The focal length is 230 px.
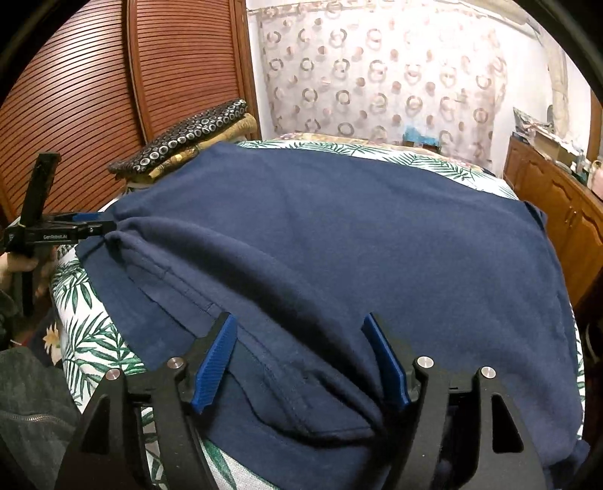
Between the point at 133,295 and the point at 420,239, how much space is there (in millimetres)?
209

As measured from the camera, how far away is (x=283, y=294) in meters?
0.114

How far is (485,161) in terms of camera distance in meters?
1.493

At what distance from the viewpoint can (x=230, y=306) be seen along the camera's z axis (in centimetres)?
12.2

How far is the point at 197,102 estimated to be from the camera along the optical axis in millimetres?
905

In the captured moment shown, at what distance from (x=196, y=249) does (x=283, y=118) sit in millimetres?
2432

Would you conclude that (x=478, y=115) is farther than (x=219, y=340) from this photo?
Yes

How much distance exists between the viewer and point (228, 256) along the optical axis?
0.427ft

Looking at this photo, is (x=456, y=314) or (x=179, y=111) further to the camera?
(x=179, y=111)

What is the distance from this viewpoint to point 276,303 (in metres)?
0.115

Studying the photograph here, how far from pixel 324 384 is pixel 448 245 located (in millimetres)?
125

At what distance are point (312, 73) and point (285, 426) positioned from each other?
2.368 metres

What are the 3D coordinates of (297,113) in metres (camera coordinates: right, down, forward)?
(-0.039, -1.412, 2.025)

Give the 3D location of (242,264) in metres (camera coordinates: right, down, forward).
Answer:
(-0.032, 0.004, 0.126)

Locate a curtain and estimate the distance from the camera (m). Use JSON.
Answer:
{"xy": [377, 75], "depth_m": 1.491}

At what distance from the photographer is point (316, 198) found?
19.3cm

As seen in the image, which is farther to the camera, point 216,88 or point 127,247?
point 216,88

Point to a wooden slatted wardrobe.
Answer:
[113, 94]

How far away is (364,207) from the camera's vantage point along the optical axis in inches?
7.21
